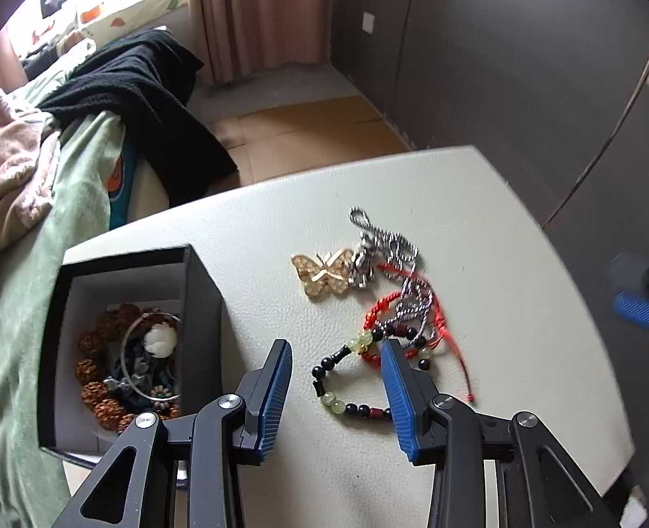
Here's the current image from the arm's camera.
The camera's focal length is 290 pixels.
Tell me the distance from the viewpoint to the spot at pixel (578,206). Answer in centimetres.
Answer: Roughly 39.4 cm
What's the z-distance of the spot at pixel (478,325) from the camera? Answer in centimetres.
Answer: Roughly 16.9 cm
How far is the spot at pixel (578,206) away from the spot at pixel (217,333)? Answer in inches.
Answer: Roughly 24.8 in
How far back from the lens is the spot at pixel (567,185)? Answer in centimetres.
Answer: Roughly 40.6 cm
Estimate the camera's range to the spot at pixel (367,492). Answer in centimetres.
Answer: Roughly 11.9 cm
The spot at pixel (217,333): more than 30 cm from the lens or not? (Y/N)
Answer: N
